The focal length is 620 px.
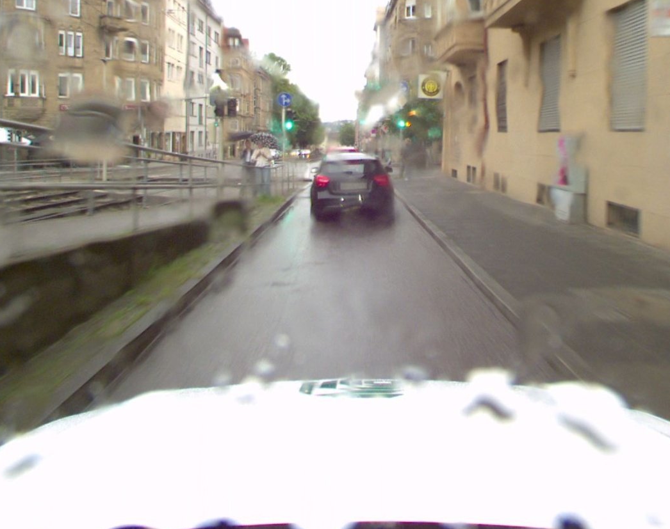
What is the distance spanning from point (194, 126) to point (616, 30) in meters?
68.0

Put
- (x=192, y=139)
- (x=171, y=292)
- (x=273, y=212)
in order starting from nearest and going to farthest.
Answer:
(x=171, y=292)
(x=273, y=212)
(x=192, y=139)

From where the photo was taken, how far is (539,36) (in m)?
13.1

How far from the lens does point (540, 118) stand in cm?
1352

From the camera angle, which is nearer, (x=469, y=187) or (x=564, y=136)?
(x=564, y=136)

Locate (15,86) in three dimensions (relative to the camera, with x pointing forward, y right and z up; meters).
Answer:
(45.74, -24.25, 13.36)

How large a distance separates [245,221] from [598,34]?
7.14 m

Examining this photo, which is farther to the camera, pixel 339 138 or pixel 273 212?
pixel 273 212

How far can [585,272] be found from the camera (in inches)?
275

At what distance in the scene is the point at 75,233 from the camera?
6329 mm

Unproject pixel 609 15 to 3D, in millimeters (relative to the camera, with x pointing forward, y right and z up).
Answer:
(9640, 4543, 4034)

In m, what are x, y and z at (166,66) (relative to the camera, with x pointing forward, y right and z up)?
(60.87, -17.19, 19.83)

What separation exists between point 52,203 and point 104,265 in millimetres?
14483

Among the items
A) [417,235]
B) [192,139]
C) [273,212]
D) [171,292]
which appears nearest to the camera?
[171,292]

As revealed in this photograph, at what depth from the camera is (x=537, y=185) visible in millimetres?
13981

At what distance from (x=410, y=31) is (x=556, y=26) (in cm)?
4121

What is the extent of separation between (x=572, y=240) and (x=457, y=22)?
1147cm

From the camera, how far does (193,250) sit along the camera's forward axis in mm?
8595

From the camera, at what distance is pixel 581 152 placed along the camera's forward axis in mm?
10835

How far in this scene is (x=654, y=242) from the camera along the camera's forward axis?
8.66m

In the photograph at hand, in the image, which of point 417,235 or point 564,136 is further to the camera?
point 564,136

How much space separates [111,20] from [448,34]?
1571 inches

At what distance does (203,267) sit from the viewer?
717 cm
